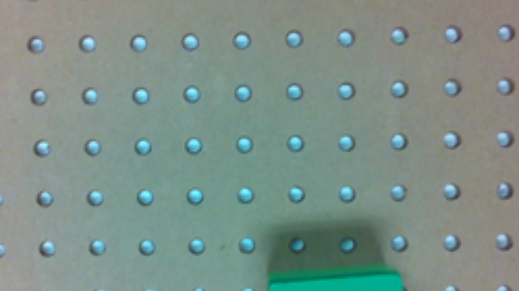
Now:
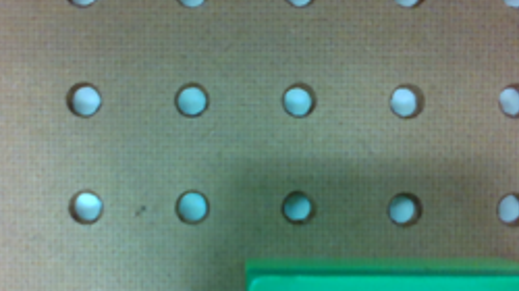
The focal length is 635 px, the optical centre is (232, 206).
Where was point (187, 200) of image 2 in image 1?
[244, 241]
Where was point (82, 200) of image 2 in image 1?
[194, 242]
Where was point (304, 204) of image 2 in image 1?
[300, 243]
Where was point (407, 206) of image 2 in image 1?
[350, 243]
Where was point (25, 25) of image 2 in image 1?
[167, 163]
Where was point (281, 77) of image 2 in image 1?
[287, 184]
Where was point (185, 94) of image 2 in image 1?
[242, 191]
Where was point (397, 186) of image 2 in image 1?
[343, 233]
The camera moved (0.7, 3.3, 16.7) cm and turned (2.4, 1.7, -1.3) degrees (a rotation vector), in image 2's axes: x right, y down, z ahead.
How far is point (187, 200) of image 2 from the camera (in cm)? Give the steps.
In image 1: (244, 241)
Lens distortion: small
Corrected for the turn = (244, 241) rotated by (-2.4, -1.7, 1.3) degrees = (224, 268)
Disparity in y = 268 - 200 = 68 px
Pixels from centre = 268 - 206 = 62 px
Depth = (focal length · move down - pixels from centre · move ahead) / disparity = (635 · 3.3 - 62 · 16.7) / 68 = (2095.5 - 1035.4) / 68 = 1060.1 / 68 = 15.6 cm
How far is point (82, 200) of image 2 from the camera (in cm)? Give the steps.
In image 1: (194, 242)
Lens distortion: small
Corrected for the turn = (194, 242) rotated by (-2.4, -1.7, 1.3) degrees = (174, 268)
Disparity in x = 174 - 82 = 92 px
Pixels from centre = 174 - 232 = -58 px
Depth = (focal length · move right - pixels from centre · move ahead) / disparity = (635 · 0.7 - (-58) · 16.7) / 92 = (444.5 - (-968.6)) / 92 = 1413.1 / 92 = 15.4 cm
